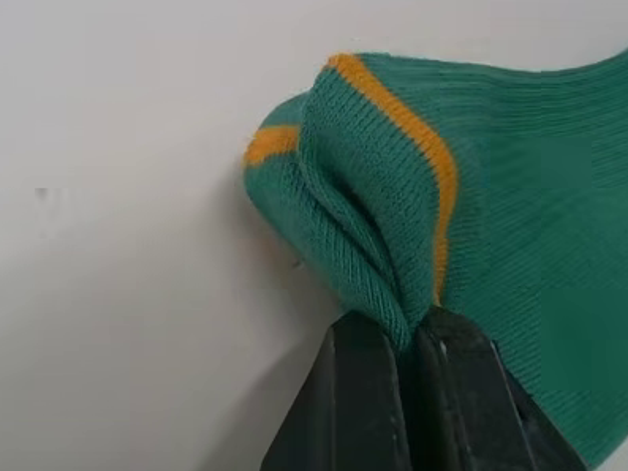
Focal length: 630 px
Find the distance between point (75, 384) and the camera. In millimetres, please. Around 96 mm.
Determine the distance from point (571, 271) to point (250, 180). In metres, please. They're about 0.063 m apart.
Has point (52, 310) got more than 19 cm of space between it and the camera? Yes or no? No
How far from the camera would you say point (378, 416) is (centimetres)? About 6.5 cm from the camera.
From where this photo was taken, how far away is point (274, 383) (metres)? The depth is 0.101 m.
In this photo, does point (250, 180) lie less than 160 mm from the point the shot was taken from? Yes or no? Yes
